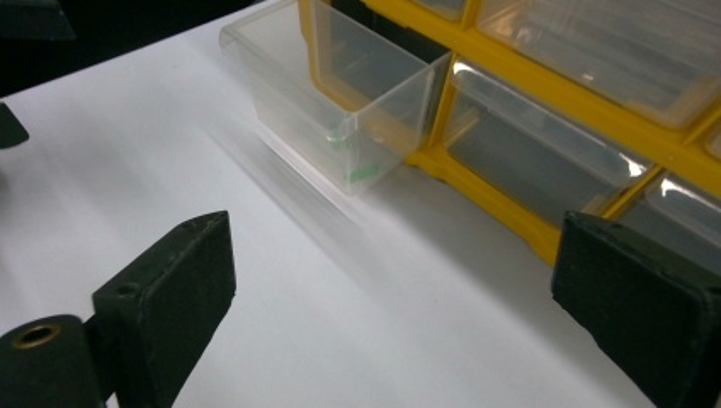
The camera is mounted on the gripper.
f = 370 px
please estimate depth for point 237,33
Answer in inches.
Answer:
9.1
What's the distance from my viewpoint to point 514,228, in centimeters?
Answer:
26.1
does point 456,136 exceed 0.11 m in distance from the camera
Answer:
yep
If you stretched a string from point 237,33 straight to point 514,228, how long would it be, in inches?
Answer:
8.9
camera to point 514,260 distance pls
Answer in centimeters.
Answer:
25.9
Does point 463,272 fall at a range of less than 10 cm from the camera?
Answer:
nope
